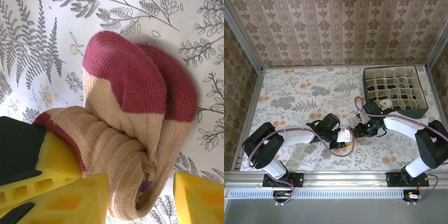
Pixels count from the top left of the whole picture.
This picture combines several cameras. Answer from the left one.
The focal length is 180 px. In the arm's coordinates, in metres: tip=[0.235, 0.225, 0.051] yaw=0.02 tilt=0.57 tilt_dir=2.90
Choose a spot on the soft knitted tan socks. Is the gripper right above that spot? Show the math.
Soft knitted tan socks: at (128, 107)
Where the gripper would land: (164, 156)
Gap right in the picture ~ -0.022 m
Gap up in the picture ~ 0.030 m
Picture right, in the arm's axes = (cos(yaw), sin(yaw)) = (cos(0.02), sin(0.02)) = (1.000, 0.020)
Picture up, in the arm's axes = (-sin(yaw), cos(yaw)) = (-0.020, 1.000)
Move = gap right * picture right + gap up * picture up = -0.022 * (1.000, 0.020) + 0.030 * (-0.020, 1.000) = (-0.023, 0.030) m
New position = tip + move = (0.235, 0.225) + (-0.023, 0.030) = (0.212, 0.255) m
Distance to move = sqrt((-0.023)**2 + 0.030**2) = 0.038 m
Lined up (within 0.02 m)? 0.038 >= 0.02, so no
